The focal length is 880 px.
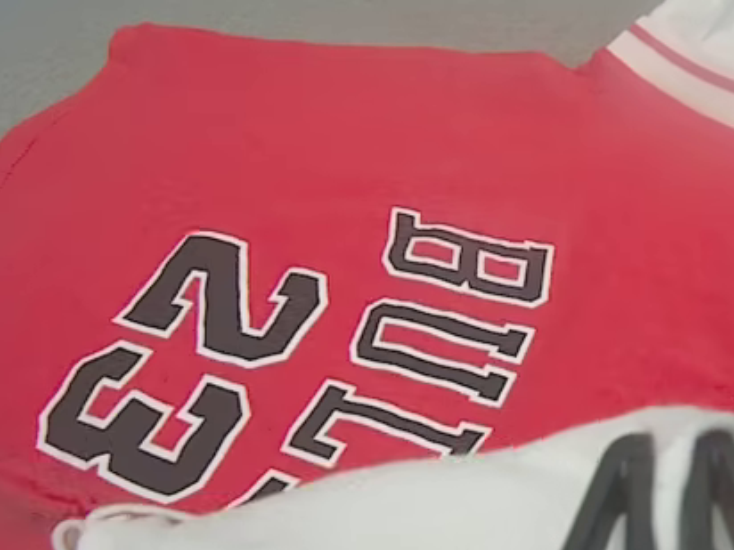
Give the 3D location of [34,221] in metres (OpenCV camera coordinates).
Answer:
(-0.124, -0.020, 0.399)

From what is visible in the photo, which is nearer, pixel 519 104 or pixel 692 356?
pixel 692 356

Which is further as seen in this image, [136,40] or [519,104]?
[136,40]

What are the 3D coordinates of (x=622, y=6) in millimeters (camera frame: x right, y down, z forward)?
(105, -115, 361)

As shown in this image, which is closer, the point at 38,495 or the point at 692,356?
the point at 692,356

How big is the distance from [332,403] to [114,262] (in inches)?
5.03

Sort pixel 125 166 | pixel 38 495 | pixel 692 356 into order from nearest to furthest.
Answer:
pixel 692 356 < pixel 38 495 < pixel 125 166

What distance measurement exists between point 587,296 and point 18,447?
0.603 ft

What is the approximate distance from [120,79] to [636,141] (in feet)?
0.82

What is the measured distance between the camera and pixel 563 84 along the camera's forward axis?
1.033 ft

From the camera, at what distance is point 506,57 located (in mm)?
333

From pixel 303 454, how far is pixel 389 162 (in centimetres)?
11.5

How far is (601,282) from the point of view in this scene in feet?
0.81

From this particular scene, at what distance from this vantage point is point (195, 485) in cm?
26.9

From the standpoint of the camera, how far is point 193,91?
0.41 meters

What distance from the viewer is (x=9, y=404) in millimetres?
331

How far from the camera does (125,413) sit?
0.30 meters

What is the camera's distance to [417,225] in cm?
29.5

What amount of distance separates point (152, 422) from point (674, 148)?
181 millimetres

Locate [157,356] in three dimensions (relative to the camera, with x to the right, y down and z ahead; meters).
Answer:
(-0.063, 0.027, 0.313)

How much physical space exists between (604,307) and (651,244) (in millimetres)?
26

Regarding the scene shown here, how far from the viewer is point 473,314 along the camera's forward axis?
0.26m

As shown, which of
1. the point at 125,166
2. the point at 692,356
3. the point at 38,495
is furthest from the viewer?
the point at 125,166
